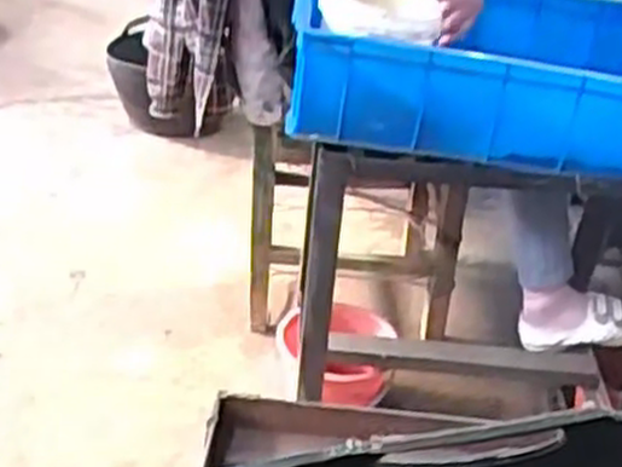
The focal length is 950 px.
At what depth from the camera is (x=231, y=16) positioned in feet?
5.237

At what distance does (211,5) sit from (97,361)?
76.8 cm

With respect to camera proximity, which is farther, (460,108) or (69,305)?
(69,305)

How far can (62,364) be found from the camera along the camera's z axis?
6.177 ft

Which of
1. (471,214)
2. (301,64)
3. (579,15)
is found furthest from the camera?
(471,214)

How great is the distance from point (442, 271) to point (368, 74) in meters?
0.875

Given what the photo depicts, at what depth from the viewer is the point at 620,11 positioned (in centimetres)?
141.6

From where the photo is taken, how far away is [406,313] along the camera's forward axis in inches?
80.54

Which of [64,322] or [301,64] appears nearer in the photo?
[301,64]

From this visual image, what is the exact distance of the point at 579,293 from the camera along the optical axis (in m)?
1.687

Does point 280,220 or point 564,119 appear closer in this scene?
point 564,119

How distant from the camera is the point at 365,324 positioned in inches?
69.10

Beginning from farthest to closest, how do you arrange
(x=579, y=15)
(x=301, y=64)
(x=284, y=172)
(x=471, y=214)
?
(x=471, y=214)
(x=284, y=172)
(x=579, y=15)
(x=301, y=64)

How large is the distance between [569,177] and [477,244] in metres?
1.427

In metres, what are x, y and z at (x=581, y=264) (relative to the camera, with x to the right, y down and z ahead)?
(0.476, 0.054, 1.644)

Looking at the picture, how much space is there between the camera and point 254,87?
1659mm

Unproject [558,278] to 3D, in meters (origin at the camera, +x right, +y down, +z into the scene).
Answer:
(0.451, 0.083, 1.703)

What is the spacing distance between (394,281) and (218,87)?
0.585 m

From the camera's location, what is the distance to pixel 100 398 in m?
1.871

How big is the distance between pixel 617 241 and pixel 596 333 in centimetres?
27.0

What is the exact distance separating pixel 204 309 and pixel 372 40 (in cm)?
100.3

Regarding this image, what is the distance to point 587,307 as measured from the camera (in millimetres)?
1683

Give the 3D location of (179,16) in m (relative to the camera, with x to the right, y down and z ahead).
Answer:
(-0.229, -0.379, 1.678)
